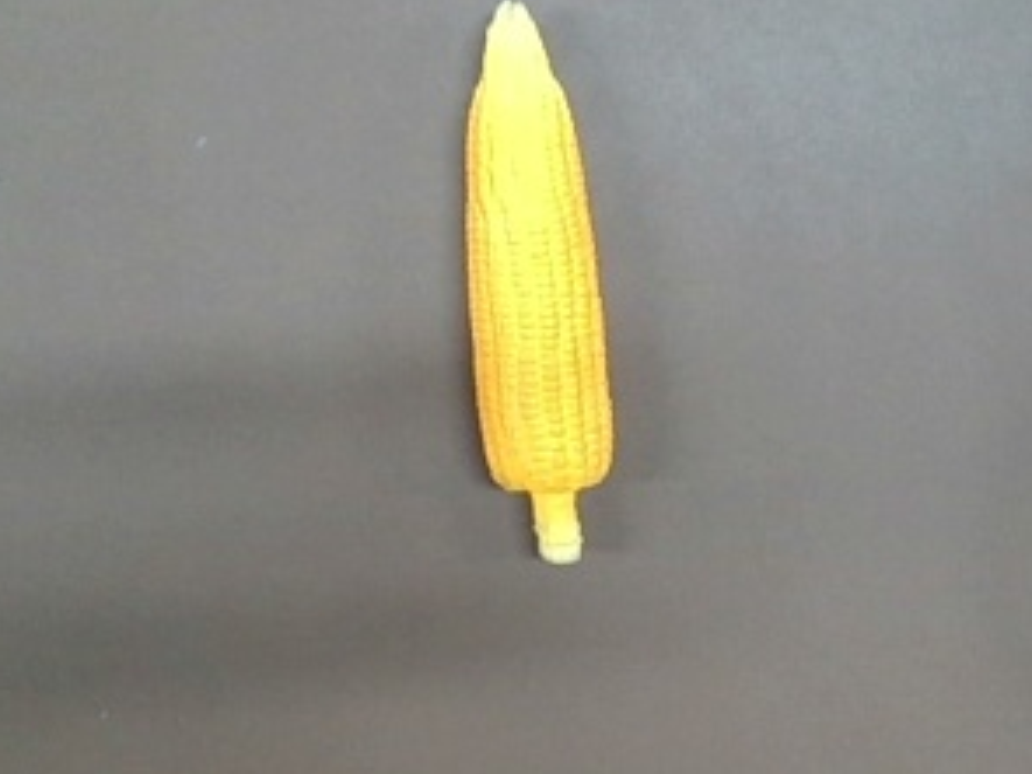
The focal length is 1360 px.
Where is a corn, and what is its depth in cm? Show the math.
Position in the image: (533, 253)
Endpoints: (510, 1), (557, 563)
Size in pixels = √((557 - 510)² + (563 - 1)²) = 564 px
Real size ≈ 20.9 cm
Depth = focal length · real size / size in pixels = 1360 · 20.9 / 564 = 50.4 cm
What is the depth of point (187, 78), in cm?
51.4
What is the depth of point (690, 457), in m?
0.549
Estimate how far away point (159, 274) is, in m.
0.530
